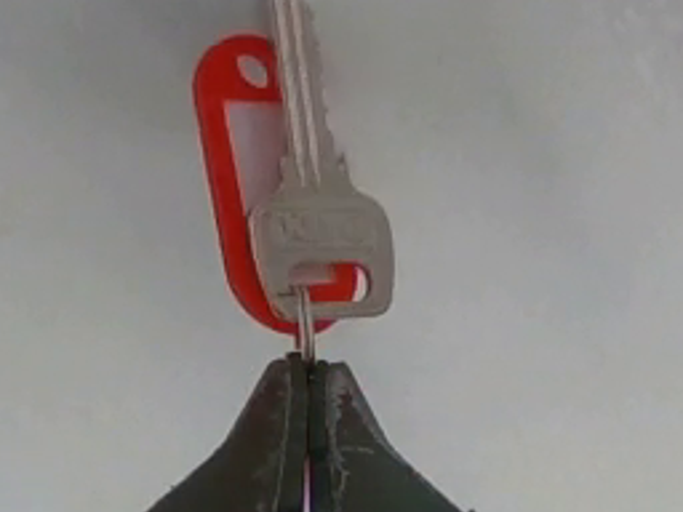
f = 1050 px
- Which one's nearer, the spot at [305, 316] or the spot at [54, 438]?
= spot at [305, 316]
- Checking: how far is the spot at [36, 345] from the spot at [236, 158]? In cm, please. Digits only.
= 6
- I want to know how far the spot at [326, 390] is from the spot at [305, 316]. In cm, please. Digits only.
= 3
- distance the spot at [97, 276] and the spot at [420, 401]
In cm, please. Digits only.
= 7
- Please compare the spot at [97, 276] and the spot at [326, 390] and say which is nearer to the camera.
= spot at [326, 390]
